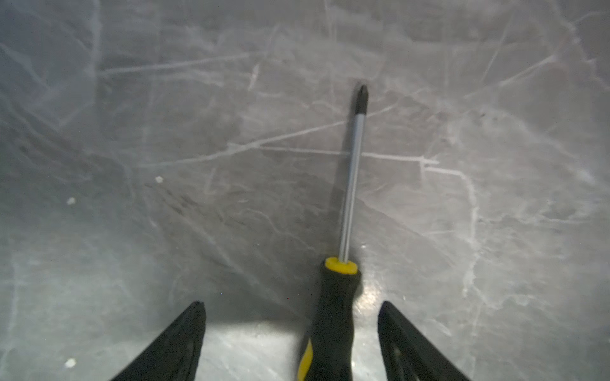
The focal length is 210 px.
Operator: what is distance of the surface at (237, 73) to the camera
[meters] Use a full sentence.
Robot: The surface at (237, 73) has a depth from the camera of 0.092 meters.
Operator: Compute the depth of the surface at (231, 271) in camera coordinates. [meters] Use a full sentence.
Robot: Measured from the camera, the surface at (231, 271) is 0.100 meters away.
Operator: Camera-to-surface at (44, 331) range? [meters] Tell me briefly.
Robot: The surface at (44, 331) is at a depth of 0.096 meters.
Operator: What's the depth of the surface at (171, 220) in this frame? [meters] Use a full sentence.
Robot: The surface at (171, 220) lies at roughly 0.096 meters from the camera.
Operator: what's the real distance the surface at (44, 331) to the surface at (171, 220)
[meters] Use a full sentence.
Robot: Between the surface at (44, 331) and the surface at (171, 220), the distance is 0.075 meters.
